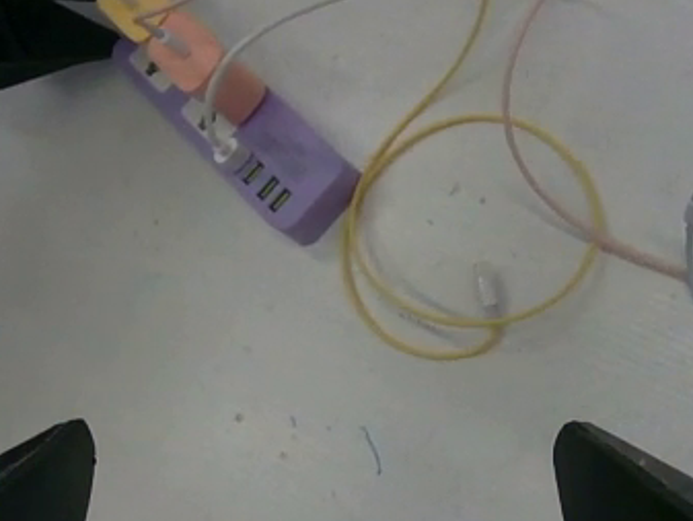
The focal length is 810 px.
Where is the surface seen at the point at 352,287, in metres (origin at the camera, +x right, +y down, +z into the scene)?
(0.003, 0.014, 0.411)

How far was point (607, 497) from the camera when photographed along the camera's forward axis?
120mm

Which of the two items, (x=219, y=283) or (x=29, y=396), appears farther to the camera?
(x=29, y=396)

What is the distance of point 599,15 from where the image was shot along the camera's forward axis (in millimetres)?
397

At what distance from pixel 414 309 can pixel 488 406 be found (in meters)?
0.059

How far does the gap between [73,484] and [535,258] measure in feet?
0.941

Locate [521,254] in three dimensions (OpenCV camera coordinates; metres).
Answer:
(0.082, -0.002, 0.386)

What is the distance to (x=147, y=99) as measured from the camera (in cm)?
47.9

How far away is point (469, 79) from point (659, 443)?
19.6 centimetres

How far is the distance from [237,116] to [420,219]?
0.106 m

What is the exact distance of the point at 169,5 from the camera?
0.427 meters

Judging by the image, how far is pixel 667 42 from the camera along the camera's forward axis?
1.258ft

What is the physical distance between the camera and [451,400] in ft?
1.253

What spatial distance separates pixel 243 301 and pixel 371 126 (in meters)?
0.113

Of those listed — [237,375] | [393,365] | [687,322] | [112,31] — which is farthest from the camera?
[112,31]

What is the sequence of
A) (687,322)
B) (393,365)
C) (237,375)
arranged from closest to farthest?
(687,322) → (393,365) → (237,375)

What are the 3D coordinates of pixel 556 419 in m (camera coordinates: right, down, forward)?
(0.095, 0.072, 0.364)

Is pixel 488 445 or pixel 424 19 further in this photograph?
pixel 424 19

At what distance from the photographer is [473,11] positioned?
16.52 inches

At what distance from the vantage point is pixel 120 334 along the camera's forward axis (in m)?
0.454

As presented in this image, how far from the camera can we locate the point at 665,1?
38.7cm

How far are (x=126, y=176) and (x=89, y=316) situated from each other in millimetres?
84
